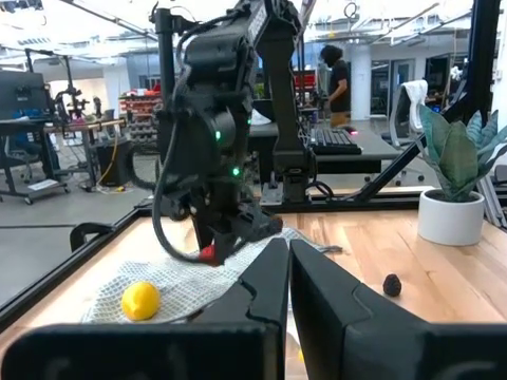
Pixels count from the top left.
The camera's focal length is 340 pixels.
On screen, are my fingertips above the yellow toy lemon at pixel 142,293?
yes
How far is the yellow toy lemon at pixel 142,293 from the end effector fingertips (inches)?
13.6 in
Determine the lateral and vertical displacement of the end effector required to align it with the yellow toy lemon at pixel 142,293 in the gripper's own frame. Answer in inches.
left by 5.8 in, down by 7.7 in
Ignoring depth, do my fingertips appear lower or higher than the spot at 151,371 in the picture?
higher
